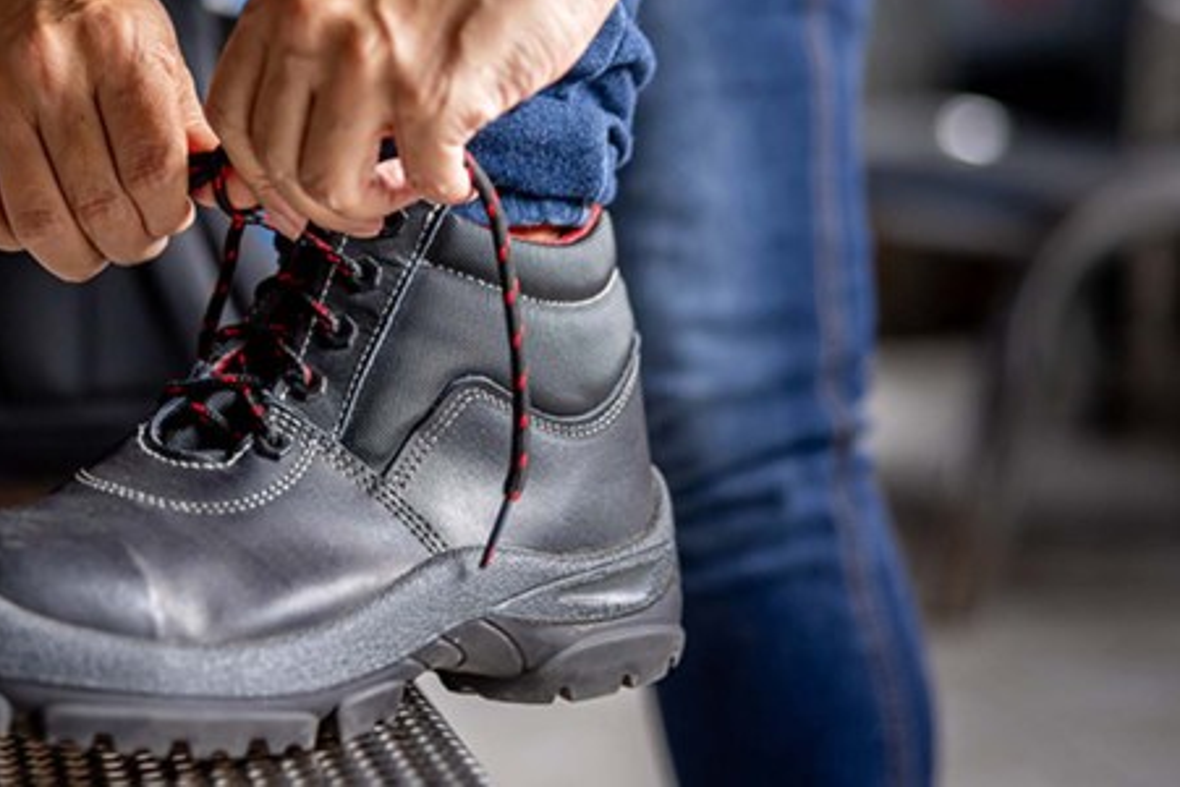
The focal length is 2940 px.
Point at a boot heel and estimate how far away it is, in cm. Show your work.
Position in the image: (569, 657)
Opposite edges: (440, 673), (681, 641)
Apparent size = √((681 − 440)² + (673 − 641)²) = 243 px
Physical size ≈ 8.8 cm
Depth = focal length × physical size ÷ apparent size = 2940 × 8.8 ÷ 243 = 106.5 cm
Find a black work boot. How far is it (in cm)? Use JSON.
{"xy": [315, 519], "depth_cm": 100.5}
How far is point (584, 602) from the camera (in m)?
1.06
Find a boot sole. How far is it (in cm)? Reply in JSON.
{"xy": [289, 720], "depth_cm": 97.4}
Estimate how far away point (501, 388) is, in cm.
105.2
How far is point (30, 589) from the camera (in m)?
0.94
